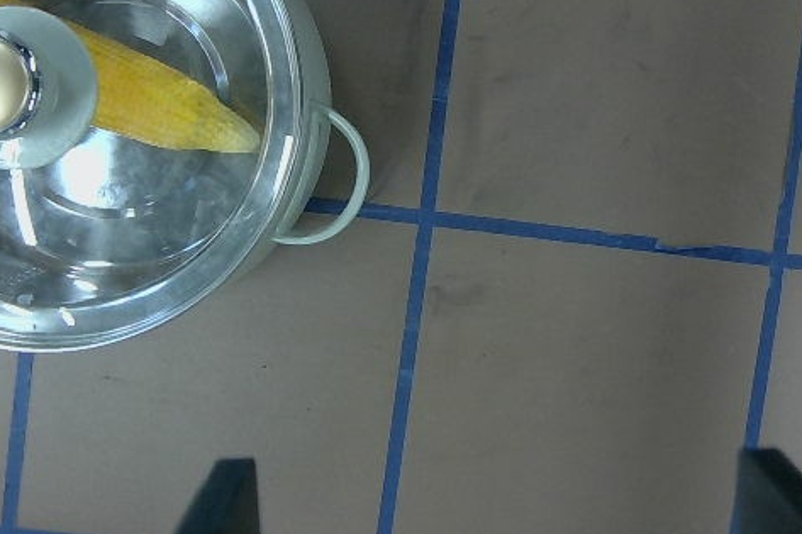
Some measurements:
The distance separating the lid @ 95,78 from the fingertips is 25.9 centimetres.
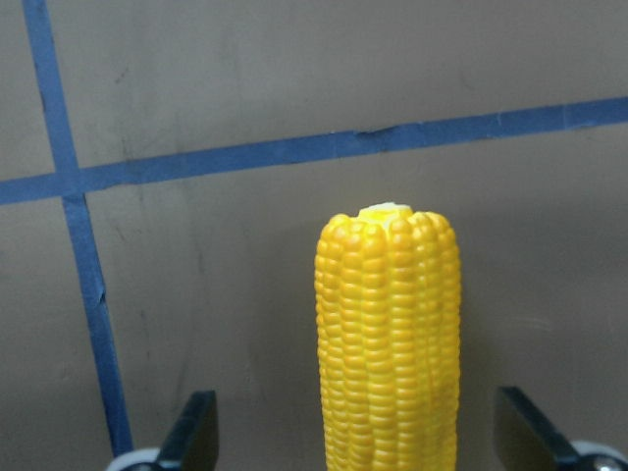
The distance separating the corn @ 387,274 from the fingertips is 5.0 centimetres.
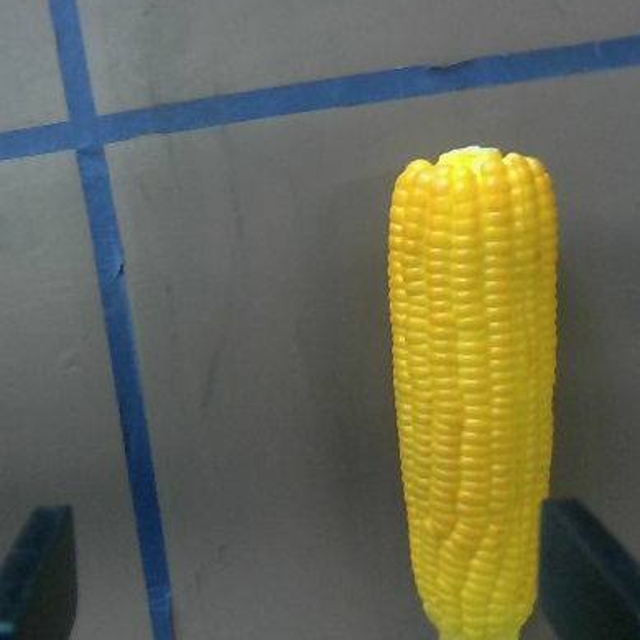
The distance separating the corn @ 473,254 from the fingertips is 10.0 centimetres.
